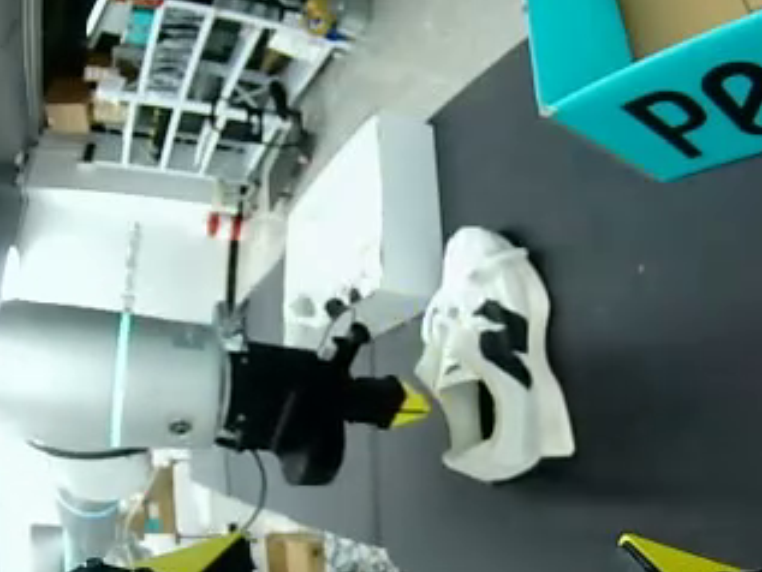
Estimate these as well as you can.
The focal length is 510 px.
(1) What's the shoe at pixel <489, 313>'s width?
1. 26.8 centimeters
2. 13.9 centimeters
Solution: 2
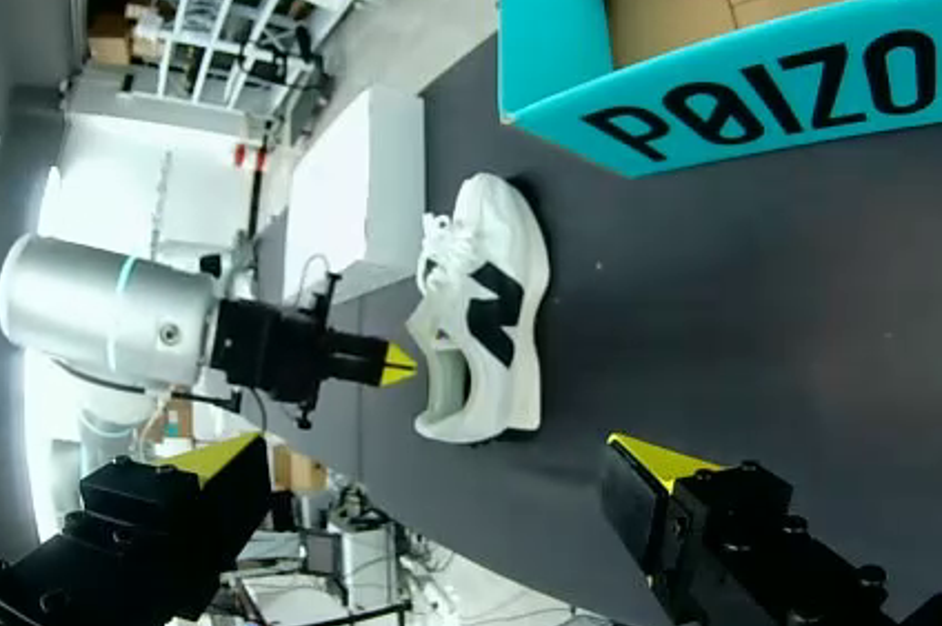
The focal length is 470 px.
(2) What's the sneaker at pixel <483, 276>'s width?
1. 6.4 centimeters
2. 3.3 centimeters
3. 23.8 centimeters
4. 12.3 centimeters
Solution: 4
